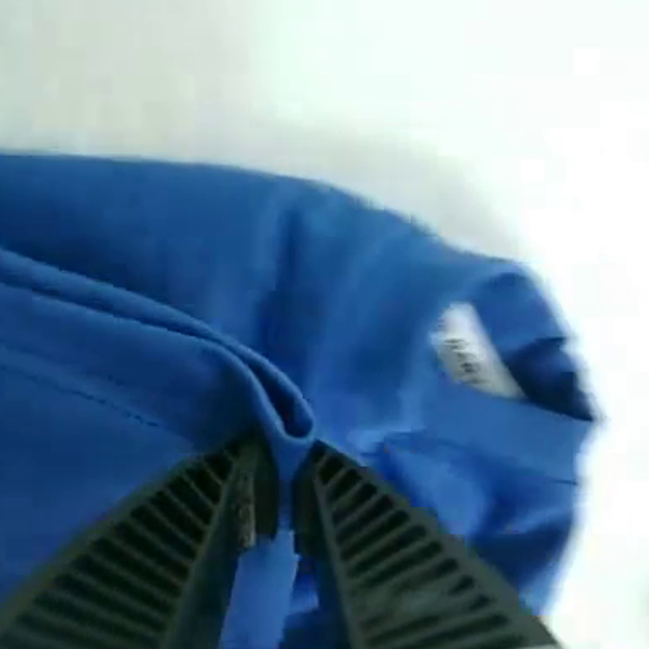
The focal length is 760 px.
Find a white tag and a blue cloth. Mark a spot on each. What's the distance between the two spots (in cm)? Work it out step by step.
White tag: pixel (474, 362), depth ≈ 16.2 cm
Blue cloth: pixel (229, 306), depth ≈ 14.5 cm
Offset across the image ≈ 5.1 cm
Depth offset = 16.2 - 14.5 = 1.7 cm
Distance = √(offset across the image² + depth offset²) = √(5.1² + 1.7²) = 5.4 cm
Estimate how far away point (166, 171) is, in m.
0.15
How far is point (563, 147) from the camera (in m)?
0.16
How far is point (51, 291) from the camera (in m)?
0.14
